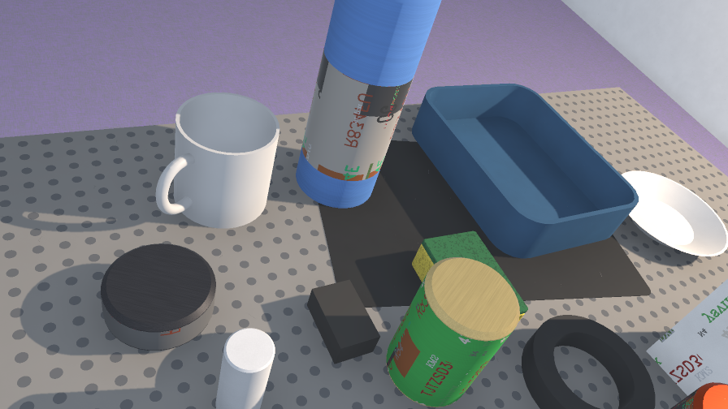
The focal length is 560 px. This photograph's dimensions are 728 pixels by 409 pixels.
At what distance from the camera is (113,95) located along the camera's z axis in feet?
5.842

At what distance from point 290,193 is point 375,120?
5.26 inches

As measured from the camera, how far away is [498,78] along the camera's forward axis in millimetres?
2546

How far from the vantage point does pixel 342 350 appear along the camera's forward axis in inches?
17.57

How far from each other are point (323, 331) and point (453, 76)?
2.134 meters

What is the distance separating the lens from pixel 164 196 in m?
0.471

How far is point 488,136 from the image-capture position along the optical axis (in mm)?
762

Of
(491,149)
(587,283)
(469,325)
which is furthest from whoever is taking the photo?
(491,149)

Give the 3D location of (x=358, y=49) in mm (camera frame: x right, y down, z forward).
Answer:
(-4, -131, 468)

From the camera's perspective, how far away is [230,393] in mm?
375

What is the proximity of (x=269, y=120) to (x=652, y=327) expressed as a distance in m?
0.450

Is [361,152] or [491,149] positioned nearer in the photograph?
[361,152]

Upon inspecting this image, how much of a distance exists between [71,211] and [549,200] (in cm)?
53.2

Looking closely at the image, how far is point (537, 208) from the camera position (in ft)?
2.213

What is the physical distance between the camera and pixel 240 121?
0.552 m

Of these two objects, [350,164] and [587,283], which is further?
[587,283]

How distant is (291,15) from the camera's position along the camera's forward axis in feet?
8.118

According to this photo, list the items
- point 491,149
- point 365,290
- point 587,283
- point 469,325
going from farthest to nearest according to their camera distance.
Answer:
point 491,149 > point 587,283 > point 365,290 > point 469,325

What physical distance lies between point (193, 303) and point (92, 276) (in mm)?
102

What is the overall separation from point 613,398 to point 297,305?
0.983 feet

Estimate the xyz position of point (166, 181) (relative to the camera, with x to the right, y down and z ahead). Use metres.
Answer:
(-0.165, -0.019, 0.463)

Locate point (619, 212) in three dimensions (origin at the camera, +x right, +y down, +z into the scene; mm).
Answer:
(289, 9, 627)
